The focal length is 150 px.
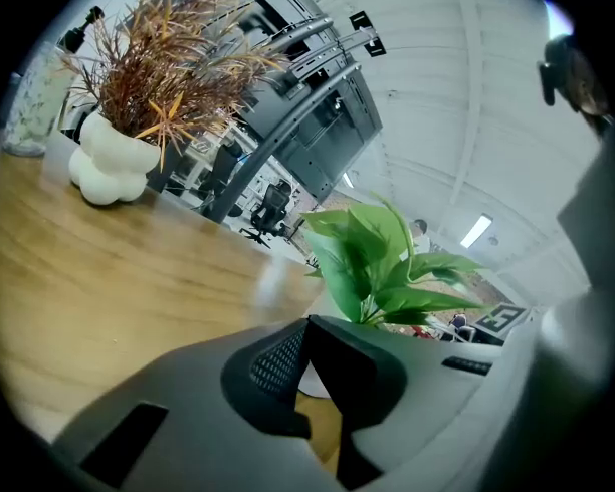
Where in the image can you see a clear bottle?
(28, 100)

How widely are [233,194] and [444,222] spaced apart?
3810mm

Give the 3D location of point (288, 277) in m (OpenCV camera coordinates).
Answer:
(-0.042, 0.071, 0.335)

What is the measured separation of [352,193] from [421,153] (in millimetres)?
2367

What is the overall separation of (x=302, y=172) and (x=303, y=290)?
0.488 metres

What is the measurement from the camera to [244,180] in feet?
1.341

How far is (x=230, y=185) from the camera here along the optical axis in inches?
15.83

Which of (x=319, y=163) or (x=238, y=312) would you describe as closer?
(x=238, y=312)

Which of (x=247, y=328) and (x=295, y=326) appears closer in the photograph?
(x=295, y=326)

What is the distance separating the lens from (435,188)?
2.138 metres

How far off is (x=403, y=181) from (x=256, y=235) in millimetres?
3016

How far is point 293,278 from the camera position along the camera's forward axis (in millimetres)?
353

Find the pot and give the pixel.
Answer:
(308, 380)

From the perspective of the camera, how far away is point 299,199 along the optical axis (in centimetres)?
410.4

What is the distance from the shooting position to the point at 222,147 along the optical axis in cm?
133.9

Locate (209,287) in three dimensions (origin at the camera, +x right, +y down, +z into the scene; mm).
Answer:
(-107, 46, 146)

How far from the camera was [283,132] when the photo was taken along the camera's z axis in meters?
0.388

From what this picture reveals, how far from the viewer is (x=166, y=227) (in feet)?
0.523

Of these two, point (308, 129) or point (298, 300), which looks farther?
point (308, 129)
